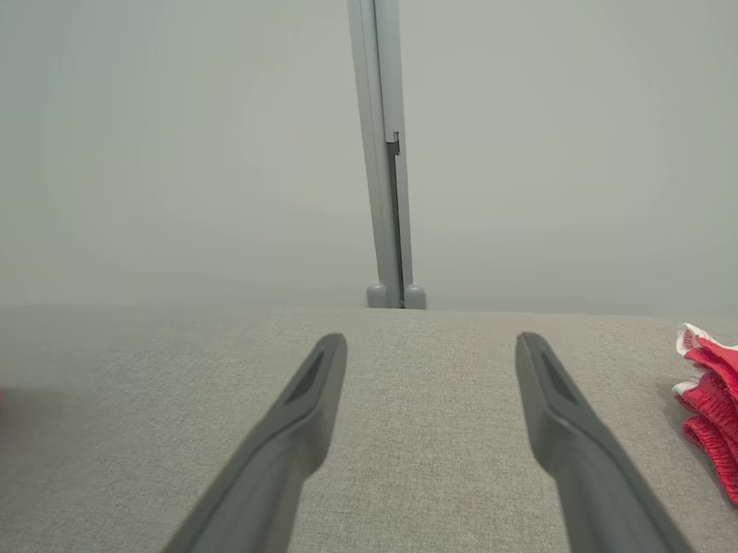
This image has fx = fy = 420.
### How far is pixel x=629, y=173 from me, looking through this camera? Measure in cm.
58.8 centimetres.

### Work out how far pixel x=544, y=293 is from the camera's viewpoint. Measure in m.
0.707 metres.

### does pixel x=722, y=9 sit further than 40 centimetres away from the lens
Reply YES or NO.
YES.

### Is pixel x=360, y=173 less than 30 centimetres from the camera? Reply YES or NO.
NO.

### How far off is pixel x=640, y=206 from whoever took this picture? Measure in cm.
60.2 centimetres.

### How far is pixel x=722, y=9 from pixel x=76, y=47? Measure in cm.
92.3 centimetres.

